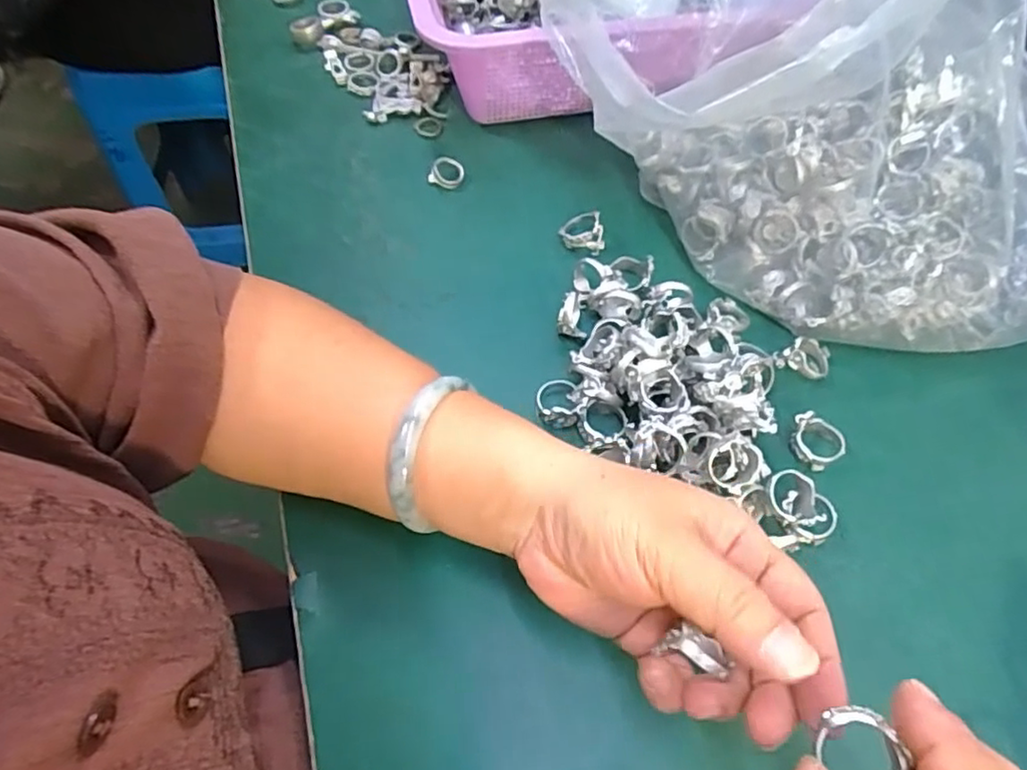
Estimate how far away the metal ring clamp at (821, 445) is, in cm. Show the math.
Edge pixels: (812, 411), (812, 471)
Real size ≈ 3.1 cm
Size in the image = 471 − 411 = 60 px
Focal length ≈ 630 px
Depth = focal length × real size / size in the image = 630 × 3.1 / 60 = 32.5 cm
